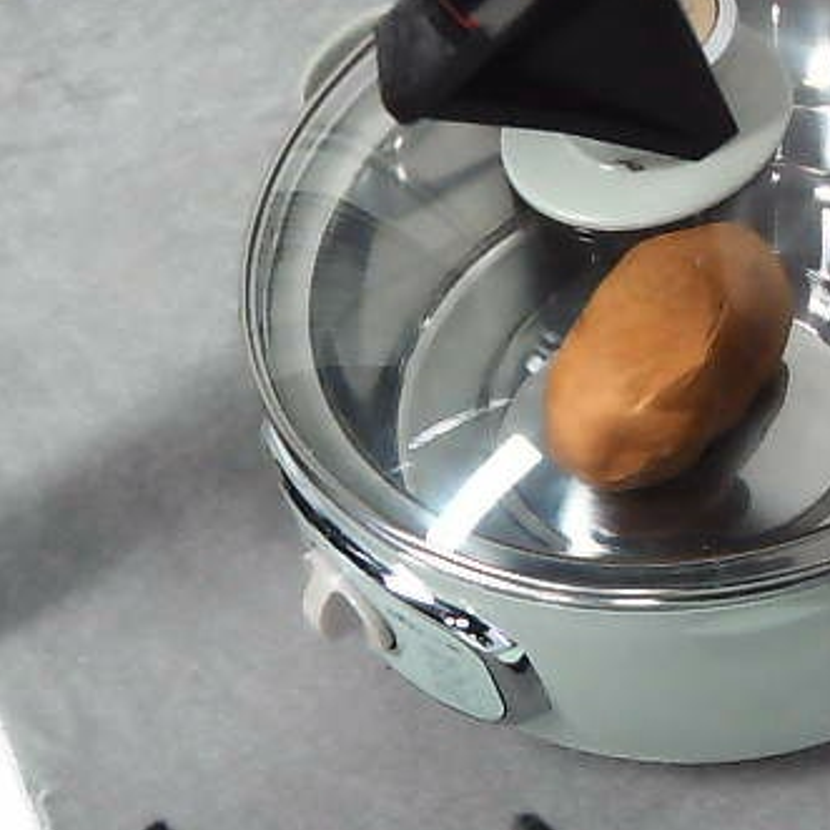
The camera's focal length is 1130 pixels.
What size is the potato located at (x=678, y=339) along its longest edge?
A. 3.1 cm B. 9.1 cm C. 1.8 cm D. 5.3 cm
B
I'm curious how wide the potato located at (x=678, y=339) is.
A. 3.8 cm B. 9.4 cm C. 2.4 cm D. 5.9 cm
D
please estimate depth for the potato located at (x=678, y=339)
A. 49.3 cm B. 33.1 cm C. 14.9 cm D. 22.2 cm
B
